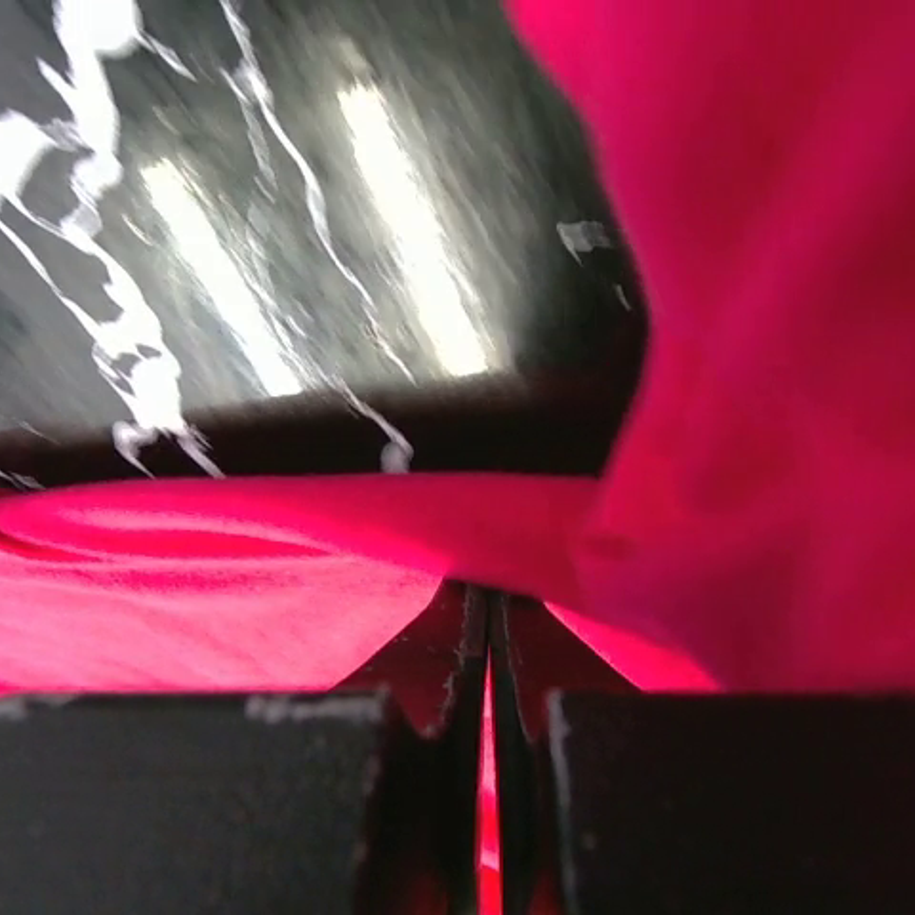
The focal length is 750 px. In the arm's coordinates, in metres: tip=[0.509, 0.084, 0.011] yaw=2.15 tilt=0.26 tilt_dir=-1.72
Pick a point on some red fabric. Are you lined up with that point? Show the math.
Red fabric: at (845, 496)
Going straight down, the gripper lands at: (486, 562)
Error right in the image: about 0.058 m
Error up in the image: about 0.034 m
Image right, in the arm's axes = (cos(yaw), sin(yaw)) = (cos(2.15), sin(2.15)) = (-0.547, 0.837)
Image up, in the arm's axes = (-sin(yaw), cos(yaw)) = (-0.837, -0.547)
Move = error right * image right + error up * image up = 0.058 * (-0.547, 0.837) + 0.034 * (-0.837, -0.547) = (-0.060, 0.030) m
New position = tip + move = (0.509, 0.084) + (-0.060, 0.030) = (0.449, 0.114) m
Length of the move = sqrt((-0.060)^2 + 0.030^2) = 0.067 m
Lined up (within 0.02 m)? 0.067 >= 0.02, so no
